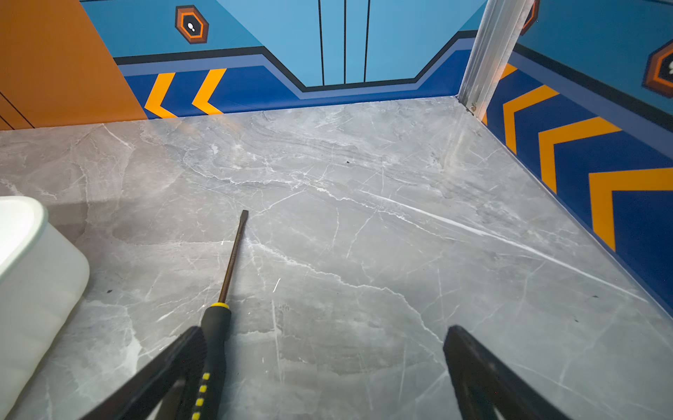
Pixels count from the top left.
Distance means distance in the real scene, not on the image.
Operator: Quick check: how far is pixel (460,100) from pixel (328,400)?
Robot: around 46.8 centimeters
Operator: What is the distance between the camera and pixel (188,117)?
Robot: around 38.7 centimeters
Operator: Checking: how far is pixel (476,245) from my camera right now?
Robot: around 20.8 centimeters
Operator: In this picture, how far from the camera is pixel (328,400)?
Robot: around 14.2 centimeters
